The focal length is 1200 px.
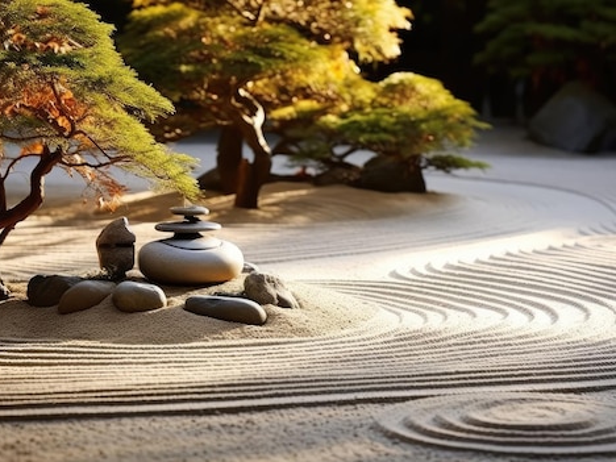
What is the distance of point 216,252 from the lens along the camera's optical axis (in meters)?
6.32

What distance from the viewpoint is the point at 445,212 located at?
37.0ft

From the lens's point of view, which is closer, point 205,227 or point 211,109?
point 205,227

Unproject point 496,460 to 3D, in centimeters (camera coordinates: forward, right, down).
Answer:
(375, 59, 72)

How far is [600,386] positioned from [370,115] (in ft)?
23.0

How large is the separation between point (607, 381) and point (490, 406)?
0.66 meters

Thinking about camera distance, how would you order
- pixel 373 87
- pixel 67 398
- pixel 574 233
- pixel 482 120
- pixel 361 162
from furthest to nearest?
1. pixel 482 120
2. pixel 361 162
3. pixel 373 87
4. pixel 574 233
5. pixel 67 398

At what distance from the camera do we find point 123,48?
10.9 meters

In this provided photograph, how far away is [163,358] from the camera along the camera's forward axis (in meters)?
5.09

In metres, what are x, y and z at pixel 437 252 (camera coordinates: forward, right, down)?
(8.92, 0.96, 0.16)

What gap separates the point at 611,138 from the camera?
17225 mm

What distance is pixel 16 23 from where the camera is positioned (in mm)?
5949

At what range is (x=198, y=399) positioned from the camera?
442cm

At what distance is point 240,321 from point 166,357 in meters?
0.66

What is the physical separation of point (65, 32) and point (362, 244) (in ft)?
12.7

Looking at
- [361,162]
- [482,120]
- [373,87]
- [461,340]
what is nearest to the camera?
[461,340]

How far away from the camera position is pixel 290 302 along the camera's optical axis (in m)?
6.03

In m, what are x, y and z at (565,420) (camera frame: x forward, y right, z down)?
(4.09, 0.88, 0.65)

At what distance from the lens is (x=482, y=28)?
17.9m

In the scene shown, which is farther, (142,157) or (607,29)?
(607,29)

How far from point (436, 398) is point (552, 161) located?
12.2 m

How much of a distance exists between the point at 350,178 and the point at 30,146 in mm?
5706

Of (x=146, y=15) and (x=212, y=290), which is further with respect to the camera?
(x=146, y=15)
